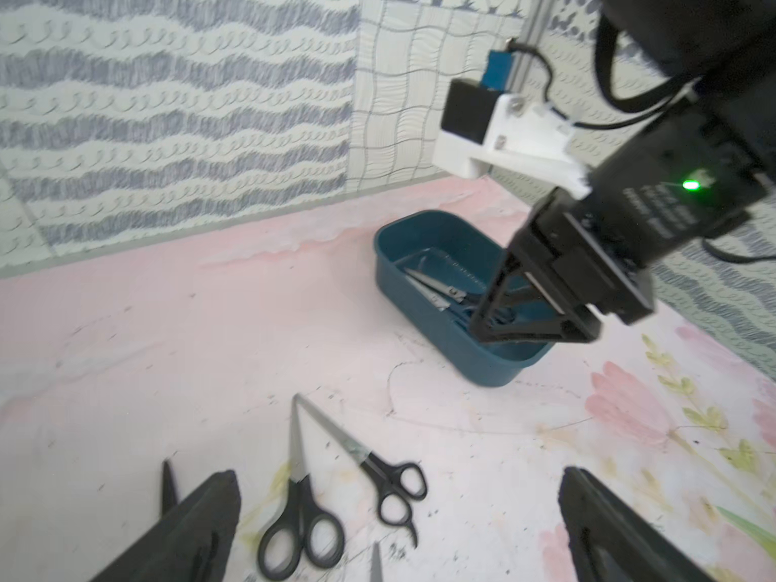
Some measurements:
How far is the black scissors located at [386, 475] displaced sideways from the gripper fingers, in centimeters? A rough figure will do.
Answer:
Looks like 1 cm to the left.
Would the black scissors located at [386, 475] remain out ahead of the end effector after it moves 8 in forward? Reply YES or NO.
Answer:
NO
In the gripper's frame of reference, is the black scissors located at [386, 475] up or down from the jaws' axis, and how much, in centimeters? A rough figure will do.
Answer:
Go 18 cm down.
